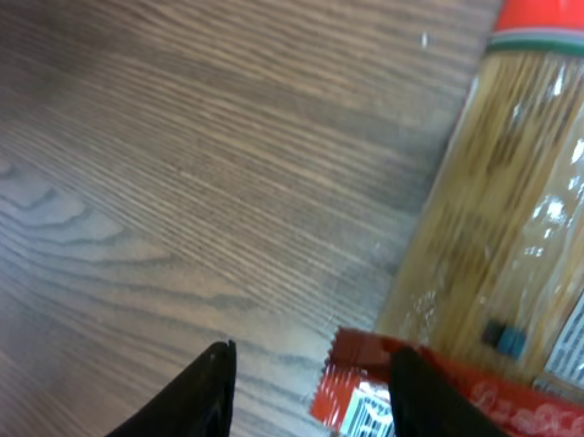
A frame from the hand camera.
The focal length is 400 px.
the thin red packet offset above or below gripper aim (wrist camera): 0.6 in down
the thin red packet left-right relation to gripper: right
